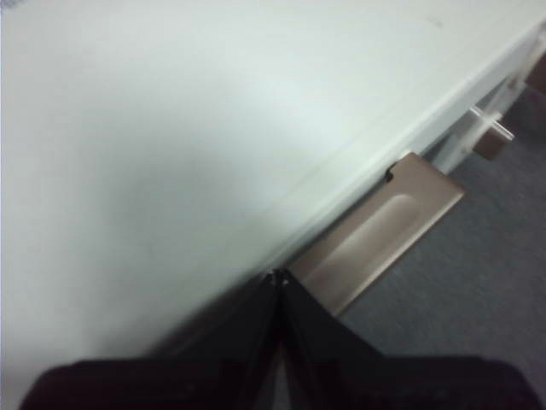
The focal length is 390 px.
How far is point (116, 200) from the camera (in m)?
0.139
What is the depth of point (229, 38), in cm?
16.0
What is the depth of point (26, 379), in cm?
12.0
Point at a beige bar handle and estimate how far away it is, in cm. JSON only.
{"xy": [374, 235], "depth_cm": 13.1}
